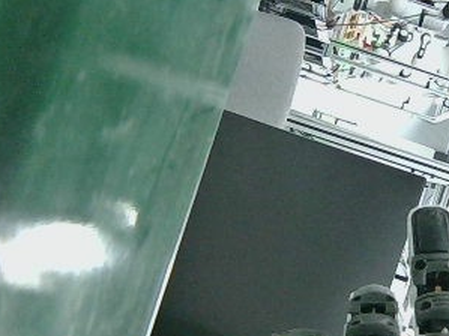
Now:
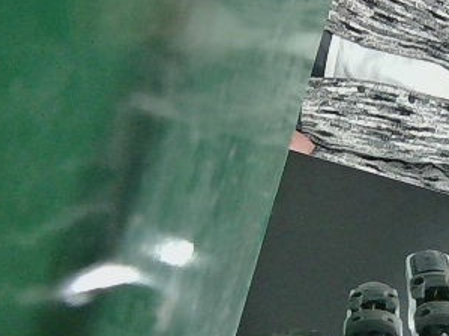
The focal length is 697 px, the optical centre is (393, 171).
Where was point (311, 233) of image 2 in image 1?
[267, 204]
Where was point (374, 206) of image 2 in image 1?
[333, 180]
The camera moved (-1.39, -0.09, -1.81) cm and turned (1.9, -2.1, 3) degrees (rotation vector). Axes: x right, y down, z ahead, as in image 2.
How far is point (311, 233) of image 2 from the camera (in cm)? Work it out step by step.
In image 1: (267, 204)
Lens distortion: small
With the camera's turn undone = (267, 204) rotated by (-1.9, 2.1, -3) degrees = (295, 233)
Shift in x = 295 - 311 = -16 px
Pixels from centre = 295 - 393 = -98 px
Depth = (focal length * move right - pixels from centre * move ahead) / shift = (697 * (-1.39) - (-98) * (-1.81)) / (-16) = (-968.83 - 177.38) / (-16) = -1146.21 / (-16) = 71.6 cm
